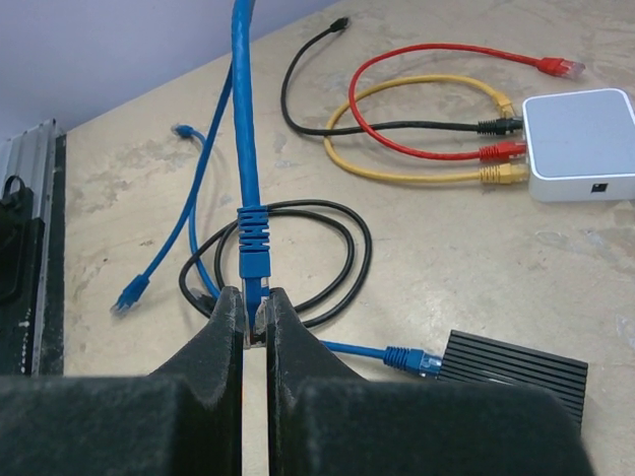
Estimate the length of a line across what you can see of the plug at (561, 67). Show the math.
Actual span ≈ 3.9 cm
Edges: (537, 63), (582, 71)
Span in the image = √((582 - 537)² + (71 - 63)²) = 46 px
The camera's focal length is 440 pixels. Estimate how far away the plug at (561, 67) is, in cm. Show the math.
Depth = focal length · actual span / span in the image = 440 · 3.9 / 46 = 37.3 cm
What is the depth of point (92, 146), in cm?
61.8
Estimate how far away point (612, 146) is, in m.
0.305
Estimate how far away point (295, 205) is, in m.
0.397
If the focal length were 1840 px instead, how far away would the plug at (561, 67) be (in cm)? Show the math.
Depth = focal length · actual span / span in the image = 1840 · 3.9 / 46 = 156.0 cm
